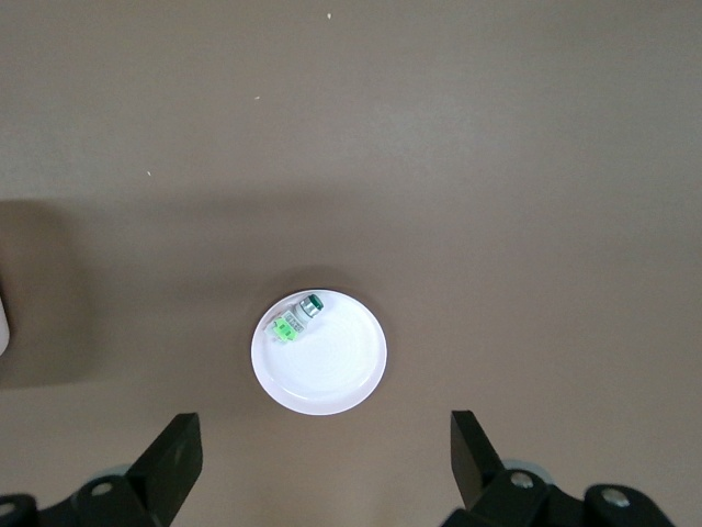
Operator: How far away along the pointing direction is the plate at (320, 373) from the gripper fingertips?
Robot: roughly 16.7 inches
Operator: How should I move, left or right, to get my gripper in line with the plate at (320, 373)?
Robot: left
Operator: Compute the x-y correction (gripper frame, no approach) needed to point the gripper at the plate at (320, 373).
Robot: left: 1.2 inches, down: 5.7 inches
